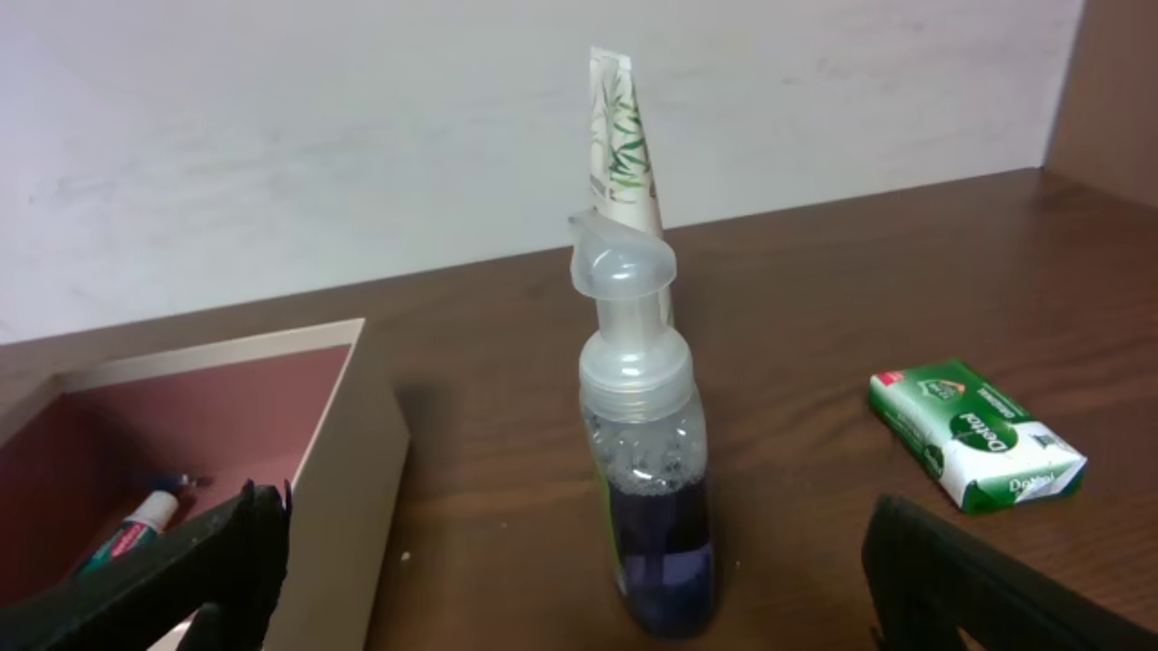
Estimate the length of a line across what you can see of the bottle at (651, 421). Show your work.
True span ≈ 4.1 cm
Edges: (589, 433), (703, 412)
Span in the image = √((703 − 589)² + (433 − 412)²) = 116 px
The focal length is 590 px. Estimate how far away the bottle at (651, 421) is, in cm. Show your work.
Distance from the camera = focal length × true span ÷ span in the image = 590 × 4.1 ÷ 116 = 20.9 cm
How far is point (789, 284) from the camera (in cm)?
49.4
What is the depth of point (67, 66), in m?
0.477
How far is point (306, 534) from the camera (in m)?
0.225
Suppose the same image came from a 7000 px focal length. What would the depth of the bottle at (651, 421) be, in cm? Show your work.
Distance from the camera = focal length × true span ÷ span in the image = 7000 × 4.1 ÷ 116 = 247.4 cm
